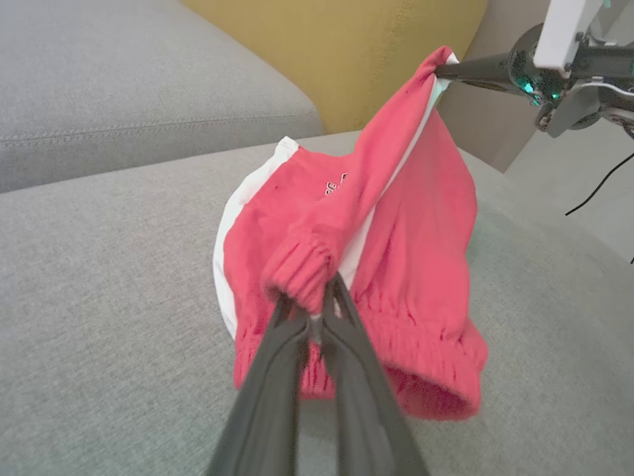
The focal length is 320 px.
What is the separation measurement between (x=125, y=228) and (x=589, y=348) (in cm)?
36.7

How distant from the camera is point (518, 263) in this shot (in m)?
0.308

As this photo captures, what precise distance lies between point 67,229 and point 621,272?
562mm

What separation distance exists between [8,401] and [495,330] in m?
0.278

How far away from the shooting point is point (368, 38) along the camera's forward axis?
0.579 m

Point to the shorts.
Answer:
(412,251)

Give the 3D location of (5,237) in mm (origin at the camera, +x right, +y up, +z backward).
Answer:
(-185, 0, -182)

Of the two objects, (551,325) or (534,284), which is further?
(534,284)

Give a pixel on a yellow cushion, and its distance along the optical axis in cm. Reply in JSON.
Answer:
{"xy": [339, 45], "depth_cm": 62.1}

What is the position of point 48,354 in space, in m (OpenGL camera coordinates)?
(-0.122, -0.053, -0.139)

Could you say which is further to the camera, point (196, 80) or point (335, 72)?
point (335, 72)

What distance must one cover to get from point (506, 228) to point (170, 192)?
0.339 metres

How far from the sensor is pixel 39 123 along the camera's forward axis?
333 millimetres

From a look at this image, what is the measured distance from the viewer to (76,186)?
235 millimetres

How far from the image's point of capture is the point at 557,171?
0.890 metres

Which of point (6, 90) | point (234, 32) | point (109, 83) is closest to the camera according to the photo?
point (6, 90)

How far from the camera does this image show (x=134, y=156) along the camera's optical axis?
0.395 metres

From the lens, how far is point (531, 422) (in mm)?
188

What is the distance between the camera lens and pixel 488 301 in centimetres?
25.0
